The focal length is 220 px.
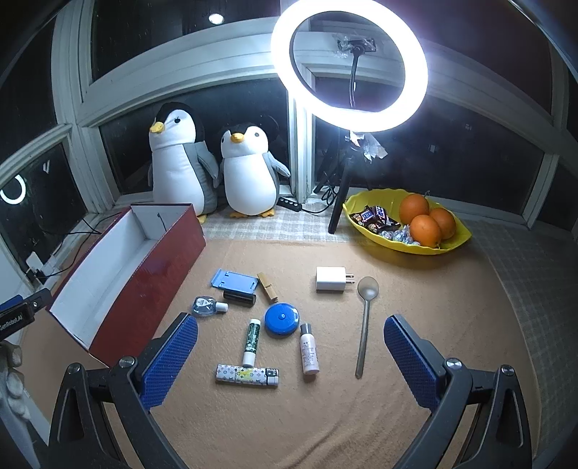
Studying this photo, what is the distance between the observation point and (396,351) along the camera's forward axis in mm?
91

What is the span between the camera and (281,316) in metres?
0.309

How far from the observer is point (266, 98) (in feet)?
1.407

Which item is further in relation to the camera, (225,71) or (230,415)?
(225,71)

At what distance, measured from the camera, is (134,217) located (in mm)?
421

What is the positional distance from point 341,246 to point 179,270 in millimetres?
308

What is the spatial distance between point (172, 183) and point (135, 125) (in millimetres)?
299

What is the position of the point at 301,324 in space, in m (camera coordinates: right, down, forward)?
(0.017, 0.108, 0.313)

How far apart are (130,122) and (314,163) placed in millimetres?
569

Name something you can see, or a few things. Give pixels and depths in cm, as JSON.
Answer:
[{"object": "wooden clip", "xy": [267, 287], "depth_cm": 35.1}, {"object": "black cylinder", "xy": [239, 298], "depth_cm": 33.8}, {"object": "pink bottle", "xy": [309, 352], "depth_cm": 26.2}, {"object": "red box", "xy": [145, 278], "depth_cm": 27.0}, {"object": "yellow bowl", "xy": [452, 242], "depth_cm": 40.3}, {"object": "spoon", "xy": [365, 321], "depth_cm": 30.5}]

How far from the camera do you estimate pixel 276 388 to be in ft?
0.799

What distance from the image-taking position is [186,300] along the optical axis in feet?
1.133

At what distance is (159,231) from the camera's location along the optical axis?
0.441 m

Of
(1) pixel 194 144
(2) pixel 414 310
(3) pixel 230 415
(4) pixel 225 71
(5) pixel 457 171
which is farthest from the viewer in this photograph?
(5) pixel 457 171

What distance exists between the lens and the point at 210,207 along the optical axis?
0.514 meters

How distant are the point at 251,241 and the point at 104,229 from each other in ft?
1.707

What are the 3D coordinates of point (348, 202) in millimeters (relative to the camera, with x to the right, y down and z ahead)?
(127, -105, 463)
